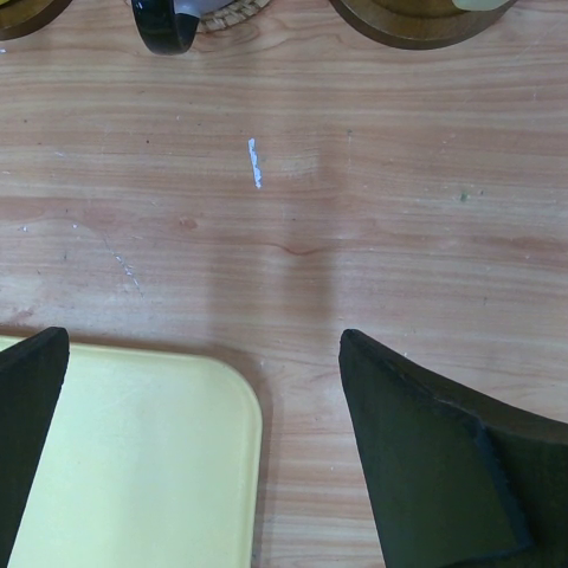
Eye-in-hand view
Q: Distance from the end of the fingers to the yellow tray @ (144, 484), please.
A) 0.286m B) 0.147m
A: B
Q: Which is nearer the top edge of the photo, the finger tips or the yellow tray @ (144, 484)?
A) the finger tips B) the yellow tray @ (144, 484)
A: A
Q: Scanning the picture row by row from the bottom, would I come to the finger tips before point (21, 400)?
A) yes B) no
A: B
